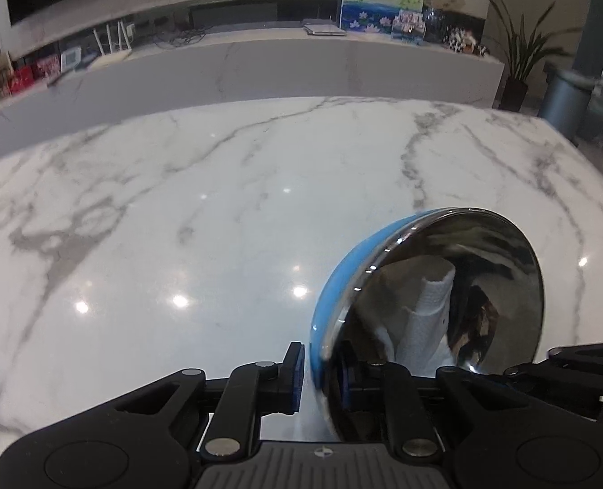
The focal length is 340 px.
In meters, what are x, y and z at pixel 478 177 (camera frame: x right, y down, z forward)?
(0.204, -0.082, 0.347)

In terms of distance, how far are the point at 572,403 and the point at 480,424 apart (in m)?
0.092

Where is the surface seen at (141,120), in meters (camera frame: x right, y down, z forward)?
(-0.240, -0.190, 0.439)

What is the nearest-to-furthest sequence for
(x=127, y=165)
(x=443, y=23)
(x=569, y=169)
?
(x=127, y=165)
(x=569, y=169)
(x=443, y=23)

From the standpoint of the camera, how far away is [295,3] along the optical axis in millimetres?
1275

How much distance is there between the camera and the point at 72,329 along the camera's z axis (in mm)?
209

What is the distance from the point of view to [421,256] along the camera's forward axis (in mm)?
146

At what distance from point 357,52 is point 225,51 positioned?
0.534m

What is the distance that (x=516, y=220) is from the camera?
298mm

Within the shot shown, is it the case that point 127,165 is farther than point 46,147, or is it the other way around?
point 46,147

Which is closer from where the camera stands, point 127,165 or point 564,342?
point 564,342

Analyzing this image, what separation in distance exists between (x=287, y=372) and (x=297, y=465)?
5.2cm

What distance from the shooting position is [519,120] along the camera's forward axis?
494mm

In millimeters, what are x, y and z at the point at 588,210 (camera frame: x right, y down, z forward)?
(379, -55, 325)

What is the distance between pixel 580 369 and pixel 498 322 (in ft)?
0.184

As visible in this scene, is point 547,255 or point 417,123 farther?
point 417,123

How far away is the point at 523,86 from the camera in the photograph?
1316 millimetres

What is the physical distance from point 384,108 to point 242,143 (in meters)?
0.224

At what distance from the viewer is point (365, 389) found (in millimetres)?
90

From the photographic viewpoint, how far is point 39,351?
0.637 feet

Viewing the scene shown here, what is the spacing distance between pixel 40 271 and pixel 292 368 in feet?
0.930

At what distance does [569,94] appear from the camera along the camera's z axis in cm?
115.5

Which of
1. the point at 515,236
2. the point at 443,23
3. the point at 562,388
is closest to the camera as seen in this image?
the point at 562,388
